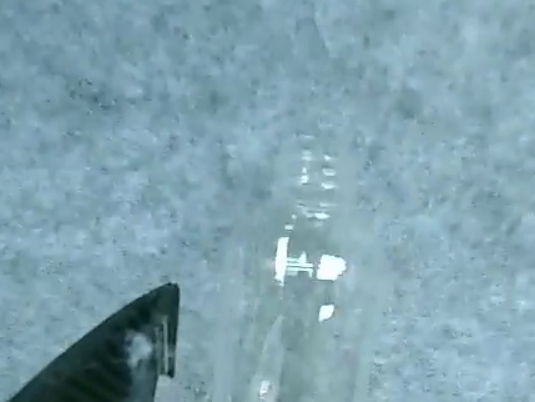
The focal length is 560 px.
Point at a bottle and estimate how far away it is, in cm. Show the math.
Pixel: (298, 322)
Endpoints: (224, 308), (371, 337)
Span in pixels = √((371 − 224)² + (337 − 308)²) = 150 px
True span ≈ 4.7 cm
Depth = focal length × true span / span in pixels = 560 × 4.7 / 150 = 17.5 cm
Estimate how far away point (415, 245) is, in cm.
16.3
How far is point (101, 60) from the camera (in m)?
0.143
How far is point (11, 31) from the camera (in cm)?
14.1
